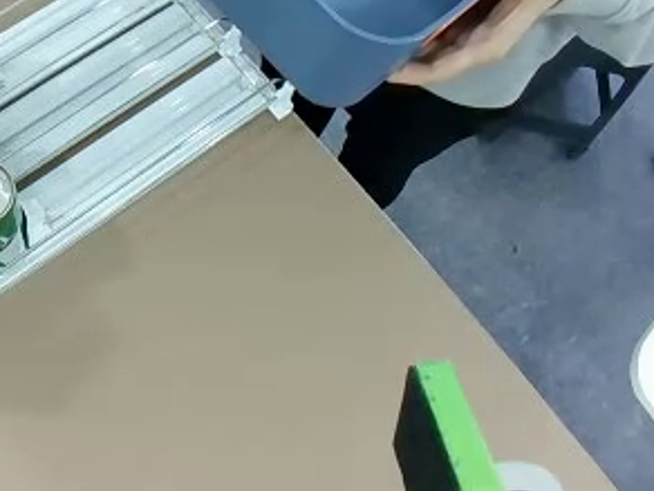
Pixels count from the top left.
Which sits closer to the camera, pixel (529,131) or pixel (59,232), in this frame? pixel (59,232)
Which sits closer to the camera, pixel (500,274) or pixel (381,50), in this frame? pixel (381,50)
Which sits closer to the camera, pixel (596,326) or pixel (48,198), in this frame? pixel (48,198)
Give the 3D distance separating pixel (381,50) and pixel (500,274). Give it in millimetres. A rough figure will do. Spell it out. one thousand four hundred forty millimetres
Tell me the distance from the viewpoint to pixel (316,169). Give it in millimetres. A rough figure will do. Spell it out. seven hundred forty-seven millimetres
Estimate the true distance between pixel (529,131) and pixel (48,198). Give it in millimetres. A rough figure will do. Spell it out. one thousand five hundred two millimetres
